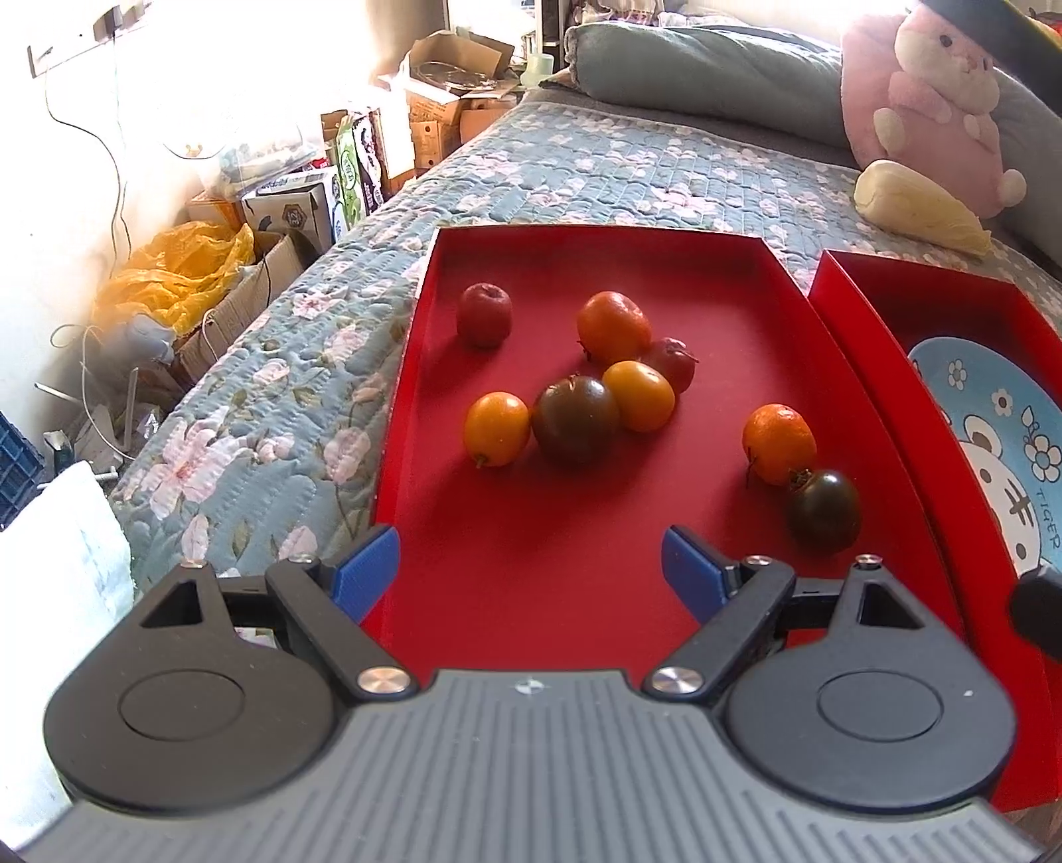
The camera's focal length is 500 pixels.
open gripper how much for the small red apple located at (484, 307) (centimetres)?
3.1 centimetres
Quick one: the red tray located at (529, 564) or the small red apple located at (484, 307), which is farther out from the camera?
the small red apple
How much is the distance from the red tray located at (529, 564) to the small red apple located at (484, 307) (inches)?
5.6 inches
